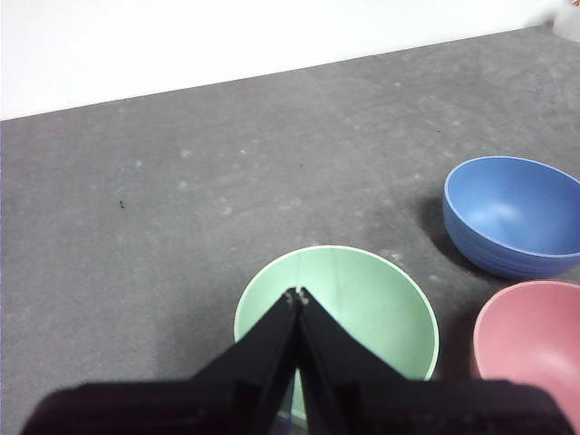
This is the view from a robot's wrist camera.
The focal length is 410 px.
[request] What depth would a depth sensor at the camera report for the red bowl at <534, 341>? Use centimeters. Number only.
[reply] 36.7
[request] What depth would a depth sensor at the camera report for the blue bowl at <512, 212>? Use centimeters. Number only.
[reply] 48.0
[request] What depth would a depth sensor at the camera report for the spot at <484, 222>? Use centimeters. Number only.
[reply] 48.0
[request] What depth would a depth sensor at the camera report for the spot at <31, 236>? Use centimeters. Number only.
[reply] 47.9
